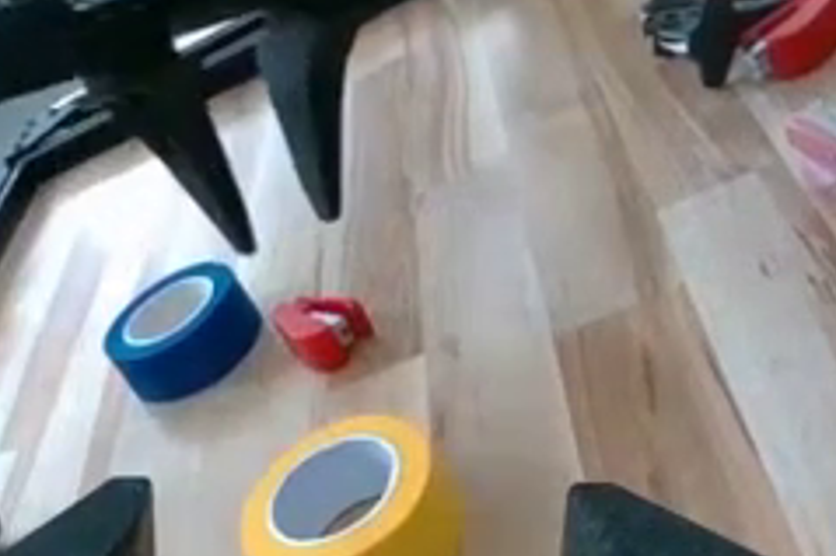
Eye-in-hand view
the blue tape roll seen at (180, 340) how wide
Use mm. To fit around the blue tape roll seen at (180, 340), the fingers should spread 59 mm.
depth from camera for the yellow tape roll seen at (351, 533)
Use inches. The range from the camera to the yellow tape roll seen at (351, 533) is 11.9 in.
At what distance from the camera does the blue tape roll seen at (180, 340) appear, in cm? The distance from the camera to the blue tape roll seen at (180, 340) is 44.6 cm.
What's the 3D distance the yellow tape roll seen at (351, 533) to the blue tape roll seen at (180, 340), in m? A string stretched from the yellow tape roll seen at (351, 533) to the blue tape roll seen at (180, 340) would measure 0.164 m.
